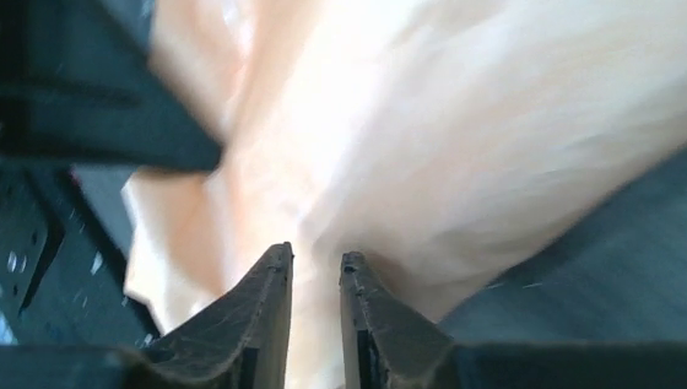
sensor-to-paper seen at [487, 91] distance:
13.3 cm
farther from lens, pixel [335, 185] or pixel [585, 142]:
pixel [335, 185]
more remote of pixel [77, 92] and pixel [384, 31]:
pixel [77, 92]
depth reading for pixel [594, 5]:
11.8 cm
Euclidean the paper seen at [487, 91]–pixel [585, 142]:
2.6 cm
3D dist pixel [594, 5] to pixel [335, 185]:
8.1 cm
point-to-point distance pixel [384, 31]–pixel [313, 258]:
7.1 cm
